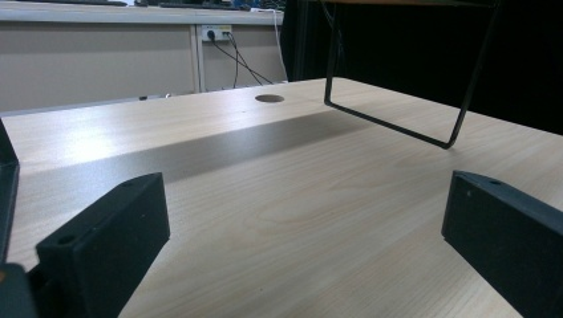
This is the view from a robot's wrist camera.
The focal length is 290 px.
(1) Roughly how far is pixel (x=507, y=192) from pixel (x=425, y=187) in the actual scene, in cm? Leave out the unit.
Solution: 20.8
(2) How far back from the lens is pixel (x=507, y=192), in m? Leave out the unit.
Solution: 0.077
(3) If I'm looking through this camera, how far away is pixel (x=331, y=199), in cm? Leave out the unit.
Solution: 24.9
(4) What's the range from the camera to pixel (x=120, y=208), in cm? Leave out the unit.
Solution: 7.0
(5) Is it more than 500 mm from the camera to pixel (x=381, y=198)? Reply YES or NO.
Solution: NO
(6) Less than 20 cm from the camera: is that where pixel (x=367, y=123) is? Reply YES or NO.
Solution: NO
